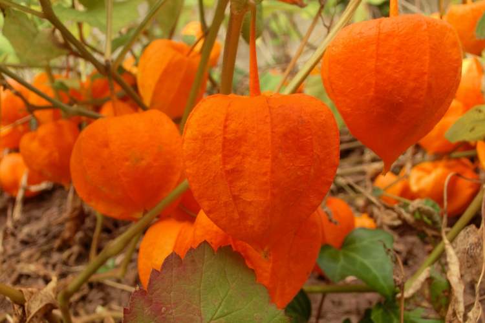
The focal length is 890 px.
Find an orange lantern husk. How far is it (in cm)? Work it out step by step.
Position in the image: (392, 79)
Edge pixels: (359, 139), (426, 17)
Span in pixels = sqrt((426 - 359)^2 + (139 - 17)^2) = 139 px
True span: about 4.5 cm
Distance = focal length * true span / span in pixels = 890 * 4.5 / 139 = 28.8 cm
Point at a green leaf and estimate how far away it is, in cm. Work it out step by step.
Position in the image: (361, 260)
Edge pixels: (320, 251), (392, 266)
Span in pixels = sqrt((392 - 320)^2 + (266 - 251)^2) = 74 px
True span: about 3.4 cm
Distance = focal length * true span / span in pixels = 890 * 3.4 / 74 = 40.9 cm
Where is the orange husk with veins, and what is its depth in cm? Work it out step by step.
Position in the image: (260, 159)
Edge pixels: (245, 241), (253, 24)
Span in pixels = sqrt((253 - 245)^2 + (241 - 24)^2) = 217 px
True span: about 6.9 cm
Distance = focal length * true span / span in pixels = 890 * 6.9 / 217 = 28.3 cm
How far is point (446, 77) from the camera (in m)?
0.288
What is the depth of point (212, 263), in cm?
31.3
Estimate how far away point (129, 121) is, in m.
0.360
